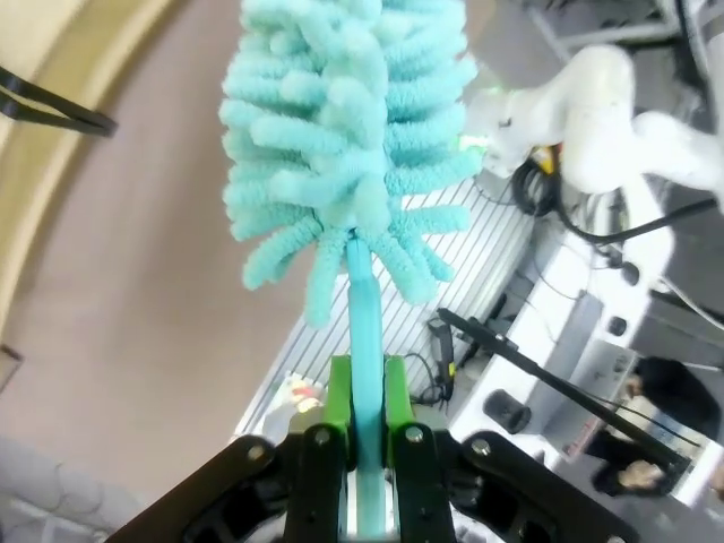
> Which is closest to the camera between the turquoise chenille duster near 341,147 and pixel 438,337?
The closer one is the turquoise chenille duster near 341,147.
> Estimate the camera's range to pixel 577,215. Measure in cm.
Looks like 95.4 cm.
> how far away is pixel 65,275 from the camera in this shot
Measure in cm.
The camera is 51.3 cm from pixel 65,275.
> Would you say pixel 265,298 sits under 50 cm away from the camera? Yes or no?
No
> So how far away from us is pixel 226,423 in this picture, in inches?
26.9 in, roughly.
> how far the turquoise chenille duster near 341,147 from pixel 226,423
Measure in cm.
Approximately 69.6 cm.
